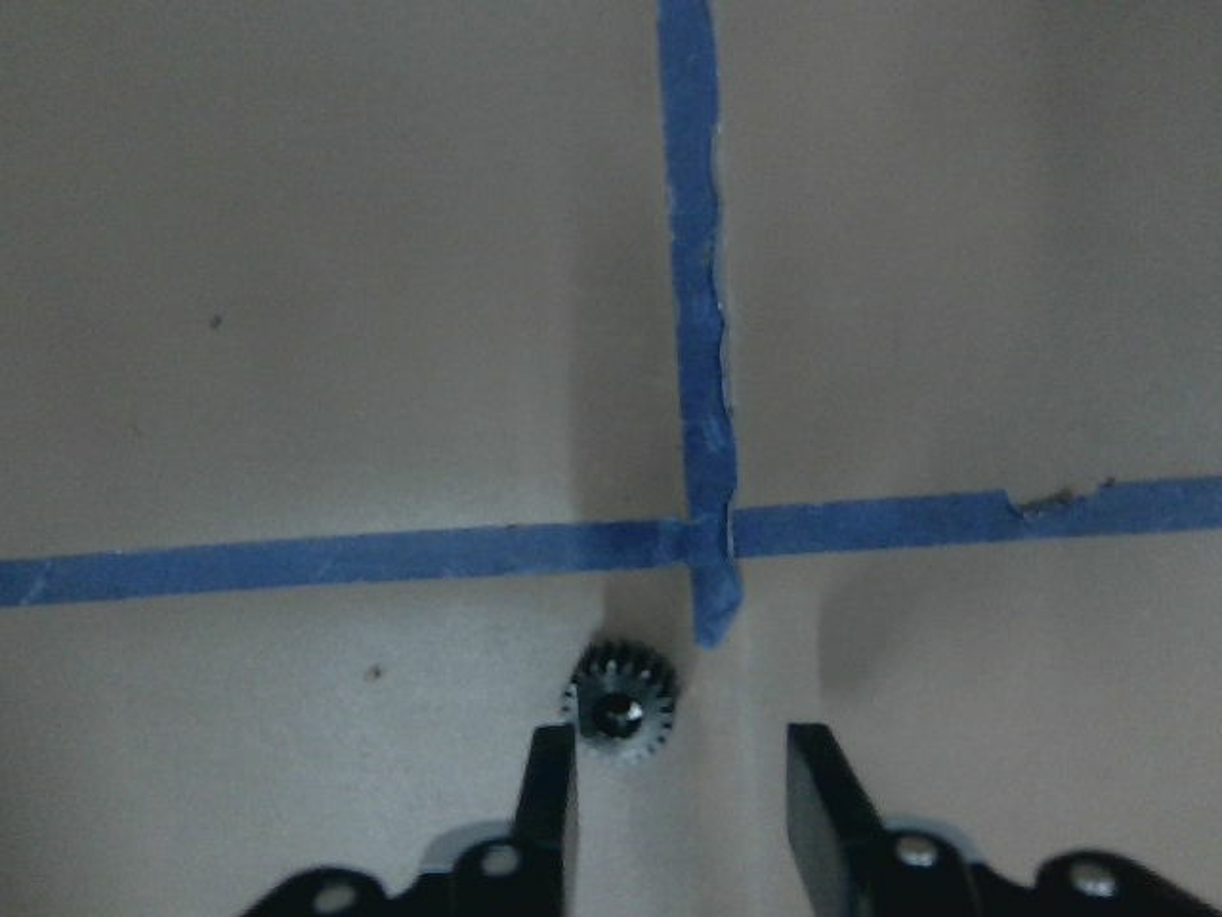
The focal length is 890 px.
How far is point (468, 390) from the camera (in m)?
0.170
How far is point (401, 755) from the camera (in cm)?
18.5
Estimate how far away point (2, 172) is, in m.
0.168
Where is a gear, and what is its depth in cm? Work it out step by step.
Pixel: (621, 692)
Edge pixels: (597, 752), (648, 649)
Apparent span = √((648 - 597)² + (752 - 649)²) = 115 px
Actual span ≈ 2.4 cm
Distance from the camera = focal length · actual span / apparent span = 890 · 2.4 / 115 = 18.6 cm
